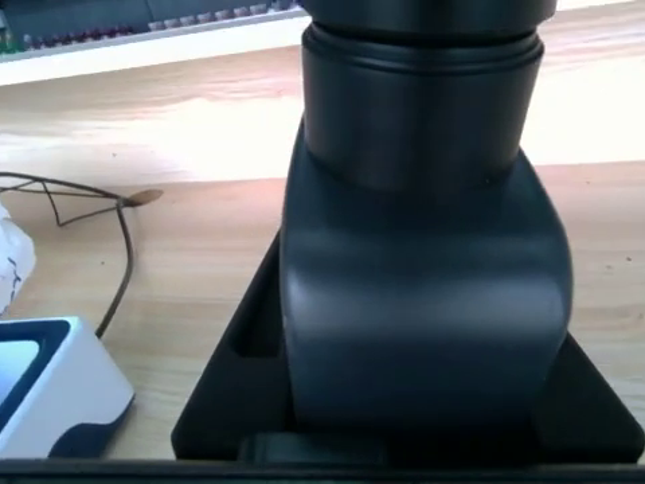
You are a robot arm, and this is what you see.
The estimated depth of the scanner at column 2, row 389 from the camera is 21 centimeters.
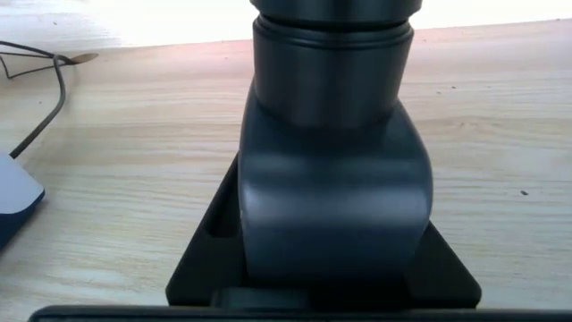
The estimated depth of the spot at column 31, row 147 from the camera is 27 centimeters.
